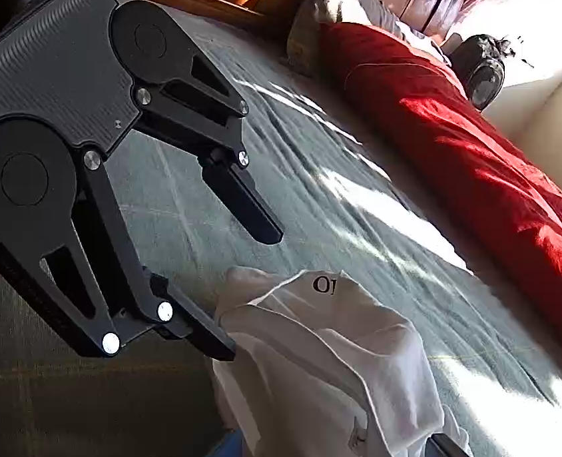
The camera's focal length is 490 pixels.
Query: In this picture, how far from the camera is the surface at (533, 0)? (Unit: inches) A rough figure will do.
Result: 77 inches.
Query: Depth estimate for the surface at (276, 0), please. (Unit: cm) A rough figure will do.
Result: 137 centimeters.
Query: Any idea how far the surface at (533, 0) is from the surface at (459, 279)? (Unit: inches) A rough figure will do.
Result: 77 inches.
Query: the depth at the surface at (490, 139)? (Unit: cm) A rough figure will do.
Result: 114 centimeters.
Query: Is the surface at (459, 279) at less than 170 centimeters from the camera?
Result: Yes.
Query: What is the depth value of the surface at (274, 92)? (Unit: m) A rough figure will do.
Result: 0.95 meters.
